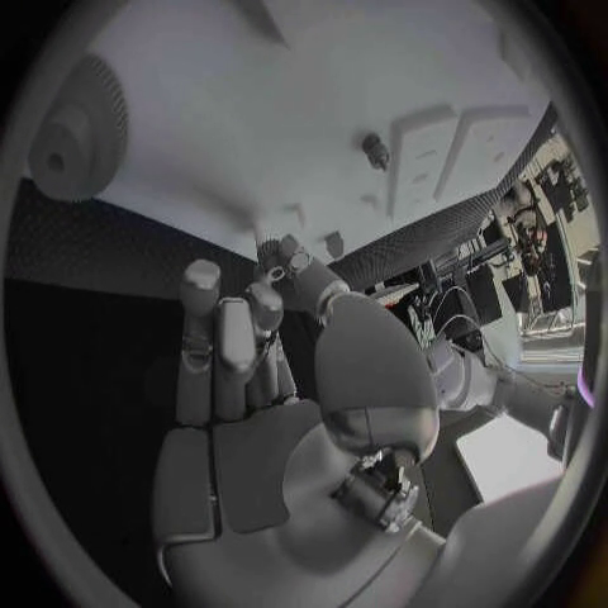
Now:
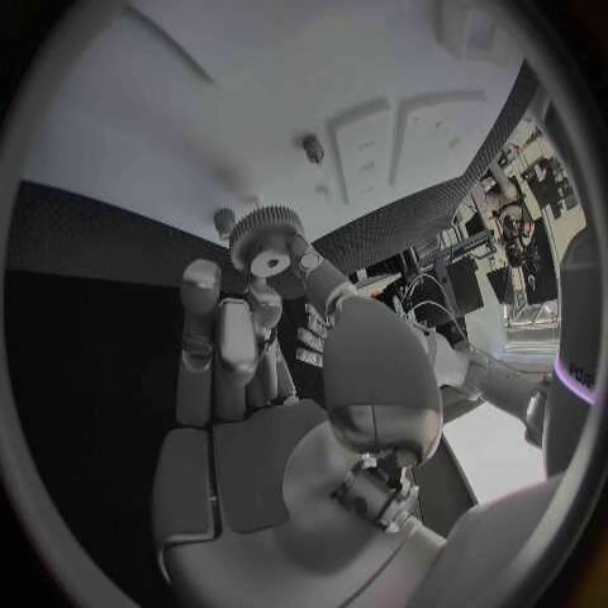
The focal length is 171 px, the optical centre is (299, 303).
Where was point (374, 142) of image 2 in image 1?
[433, 152]
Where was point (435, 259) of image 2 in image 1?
[453, 268]
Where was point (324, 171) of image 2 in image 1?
[378, 180]
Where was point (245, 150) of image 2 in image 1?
[296, 143]
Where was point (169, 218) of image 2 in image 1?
[190, 226]
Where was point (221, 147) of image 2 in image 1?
[267, 136]
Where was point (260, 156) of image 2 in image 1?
[313, 154]
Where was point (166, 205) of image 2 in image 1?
[188, 210]
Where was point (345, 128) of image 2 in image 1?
[411, 133]
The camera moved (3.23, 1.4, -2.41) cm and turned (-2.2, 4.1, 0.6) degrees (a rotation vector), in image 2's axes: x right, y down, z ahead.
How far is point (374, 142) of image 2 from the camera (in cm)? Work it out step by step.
Same point in image 1: (433, 152)
Lens distortion: too large to triangulate
Estimated depth ~ 11.8 cm
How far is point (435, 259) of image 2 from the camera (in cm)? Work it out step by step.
Same point in image 1: (453, 268)
Lens distortion: too large to triangulate
Estimated depth ~ 92.4 cm
